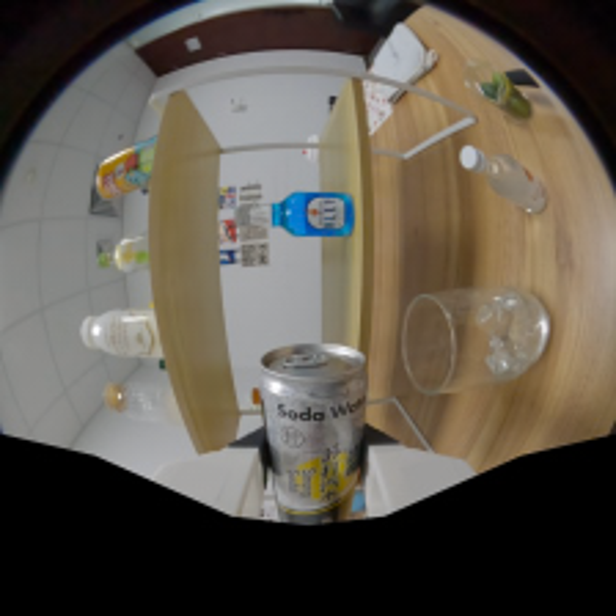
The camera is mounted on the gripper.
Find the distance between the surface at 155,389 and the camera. about 23.2 centimeters
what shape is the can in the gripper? the can is a cylinder.
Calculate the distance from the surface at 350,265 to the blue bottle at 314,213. about 5.7 centimeters
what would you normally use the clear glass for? it's normally used for holding a drink.
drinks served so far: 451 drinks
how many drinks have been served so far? 451 drinks have been served so far.
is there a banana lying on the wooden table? no, i don't see a banana on the table.
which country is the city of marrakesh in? morocco
